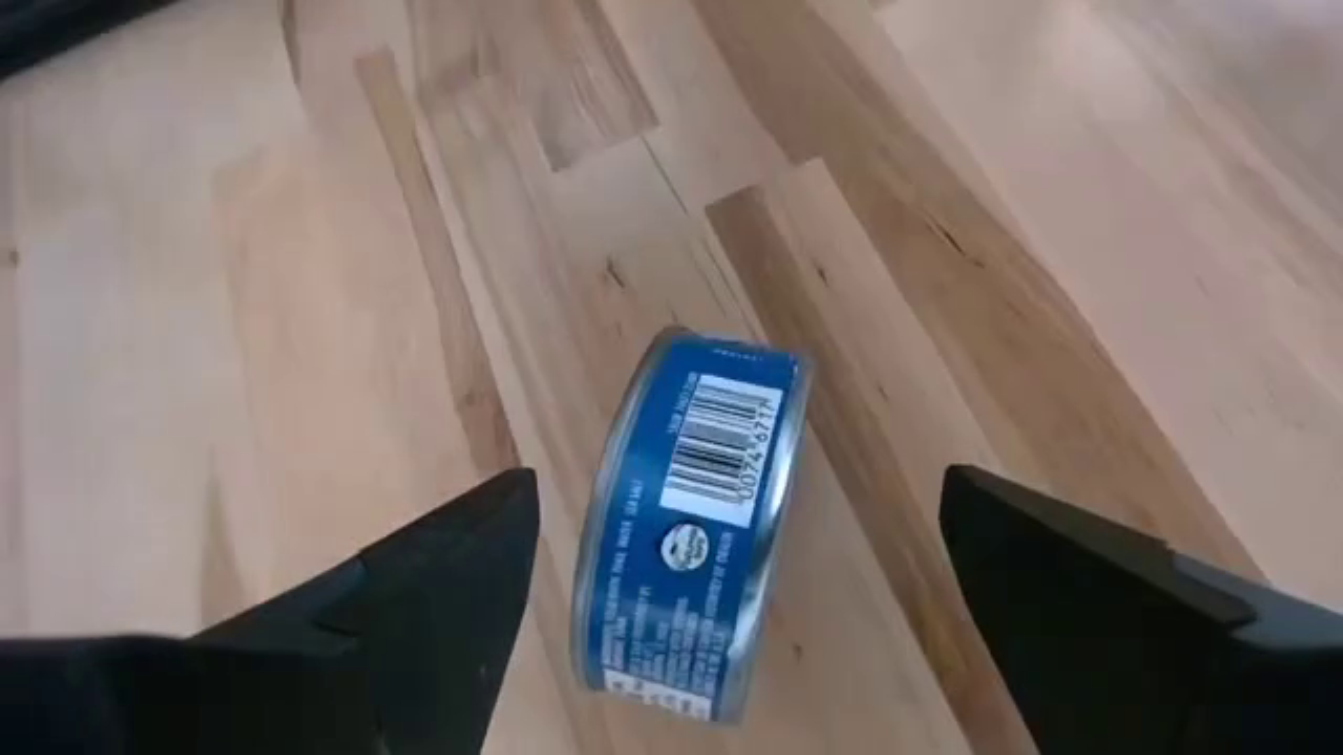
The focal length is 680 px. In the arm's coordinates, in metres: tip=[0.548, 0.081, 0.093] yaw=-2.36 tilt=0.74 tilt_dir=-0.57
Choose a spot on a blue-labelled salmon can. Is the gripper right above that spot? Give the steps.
Blue-labelled salmon can: pixel (687, 506)
Going straight down, the gripper lands at: (756, 505)
Gap right in the image ≈ -0.011 m
Gap up in the image ≈ 0.000 m
Image right, in the arm's axes = (cos(yaw), sin(yaw)) = (cos(-2.36), sin(-2.36)) = (-0.710, -0.704)
Image up, in the arm's axes = (-sin(yaw), cos(yaw)) = (0.704, -0.710)
Move = gap right * image right + gap up * image up = -0.011 * (-0.710, -0.704) + 0.000 * (0.704, -0.710) = (0.008, 0.008) m
Goal = tip + move = (0.548, 0.081) + (0.008, 0.008) = (0.556, 0.089) m
Distance to move = sqrt(0.008^2 + 0.008^2) = 0.011 m
Lined up (within 0.02 m)? 0.011 < 0.02, so yes
